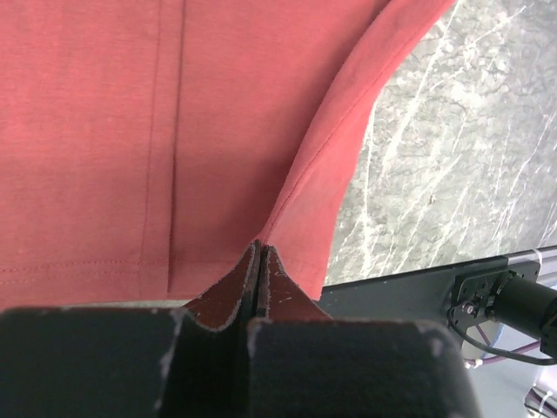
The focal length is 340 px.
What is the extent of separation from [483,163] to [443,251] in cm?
10.2

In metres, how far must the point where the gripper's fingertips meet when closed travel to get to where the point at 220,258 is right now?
0.080

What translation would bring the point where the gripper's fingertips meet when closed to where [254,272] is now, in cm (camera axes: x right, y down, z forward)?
(-0.1, 0.1, -4.2)

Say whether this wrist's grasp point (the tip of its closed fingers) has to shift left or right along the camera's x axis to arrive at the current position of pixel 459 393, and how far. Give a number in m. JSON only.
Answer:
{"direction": "right", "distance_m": 0.022}

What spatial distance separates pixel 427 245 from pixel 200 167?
24.9 centimetres

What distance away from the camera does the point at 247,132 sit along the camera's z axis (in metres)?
0.212

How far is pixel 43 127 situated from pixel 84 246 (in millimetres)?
62

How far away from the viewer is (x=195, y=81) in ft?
0.617

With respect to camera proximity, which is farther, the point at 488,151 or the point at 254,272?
the point at 488,151

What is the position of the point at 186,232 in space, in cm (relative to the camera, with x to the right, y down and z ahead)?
(-5.5, 1.3, 20.9)

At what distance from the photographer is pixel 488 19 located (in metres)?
0.303

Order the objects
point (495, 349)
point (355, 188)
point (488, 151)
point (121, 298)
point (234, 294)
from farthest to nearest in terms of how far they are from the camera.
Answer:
point (495, 349)
point (488, 151)
point (355, 188)
point (121, 298)
point (234, 294)

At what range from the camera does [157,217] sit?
19.6 centimetres

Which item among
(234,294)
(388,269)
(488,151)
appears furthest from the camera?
(488,151)

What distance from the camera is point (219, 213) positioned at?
0.709 feet

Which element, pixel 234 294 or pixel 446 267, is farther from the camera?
pixel 446 267

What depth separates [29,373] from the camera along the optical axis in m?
0.030

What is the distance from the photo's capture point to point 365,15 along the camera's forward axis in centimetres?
23.4

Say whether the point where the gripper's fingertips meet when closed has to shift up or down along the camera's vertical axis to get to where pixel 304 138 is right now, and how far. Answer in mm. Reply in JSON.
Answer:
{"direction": "up", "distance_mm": 62}

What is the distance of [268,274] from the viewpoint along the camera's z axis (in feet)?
0.345

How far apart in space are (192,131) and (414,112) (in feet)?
0.623

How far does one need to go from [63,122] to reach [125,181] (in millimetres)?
40

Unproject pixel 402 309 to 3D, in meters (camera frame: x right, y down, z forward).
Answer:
(0.127, 0.100, 0.345)

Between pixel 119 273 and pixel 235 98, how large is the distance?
12.2cm

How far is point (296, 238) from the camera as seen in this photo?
0.227 metres

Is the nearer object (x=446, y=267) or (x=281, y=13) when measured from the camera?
(x=281, y=13)

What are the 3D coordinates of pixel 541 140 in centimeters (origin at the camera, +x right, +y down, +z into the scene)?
(32.4, -8.6, 41.2)
